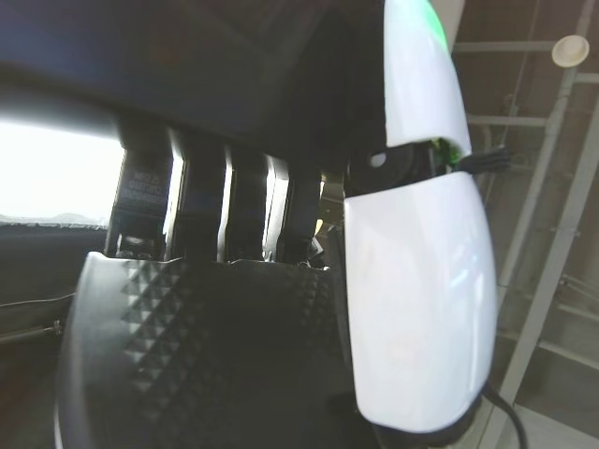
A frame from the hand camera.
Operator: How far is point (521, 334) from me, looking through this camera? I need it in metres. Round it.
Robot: 2.22m
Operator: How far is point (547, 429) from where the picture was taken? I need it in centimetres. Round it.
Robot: 233cm
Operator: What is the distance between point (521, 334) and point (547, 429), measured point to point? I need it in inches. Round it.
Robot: 33in
